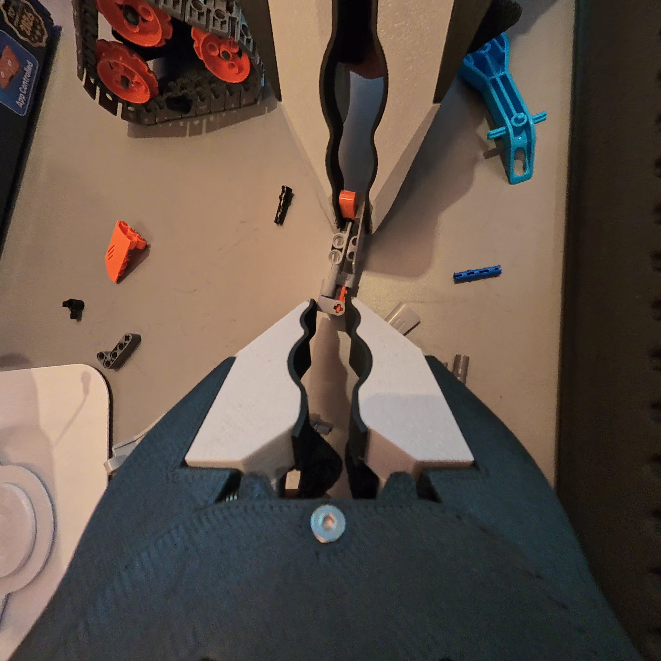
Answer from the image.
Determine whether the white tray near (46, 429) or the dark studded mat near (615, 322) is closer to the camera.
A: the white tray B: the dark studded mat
B: the dark studded mat
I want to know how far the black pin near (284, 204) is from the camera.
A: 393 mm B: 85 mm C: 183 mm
C: 183 mm
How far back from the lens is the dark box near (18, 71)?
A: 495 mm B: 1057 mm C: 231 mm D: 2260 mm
C: 231 mm
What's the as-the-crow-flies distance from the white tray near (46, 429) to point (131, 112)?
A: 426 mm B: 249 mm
B: 249 mm
